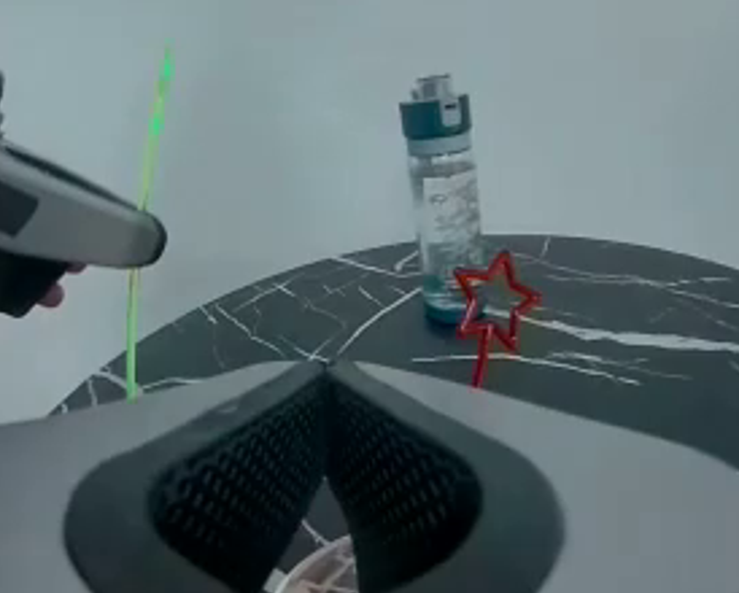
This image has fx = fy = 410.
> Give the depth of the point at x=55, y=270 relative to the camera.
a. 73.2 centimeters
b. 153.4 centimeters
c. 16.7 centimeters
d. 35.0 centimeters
c.
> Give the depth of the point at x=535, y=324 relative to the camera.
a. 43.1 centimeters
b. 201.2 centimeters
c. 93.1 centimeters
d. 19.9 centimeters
a.
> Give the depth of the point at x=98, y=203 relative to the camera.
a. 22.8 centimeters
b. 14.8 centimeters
b.
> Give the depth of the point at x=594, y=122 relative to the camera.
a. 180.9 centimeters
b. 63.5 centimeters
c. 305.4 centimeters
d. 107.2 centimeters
b.
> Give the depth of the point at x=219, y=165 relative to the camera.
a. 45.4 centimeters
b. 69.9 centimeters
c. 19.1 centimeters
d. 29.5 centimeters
b.
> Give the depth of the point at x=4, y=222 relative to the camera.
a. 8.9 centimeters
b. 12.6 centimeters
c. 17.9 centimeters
b.
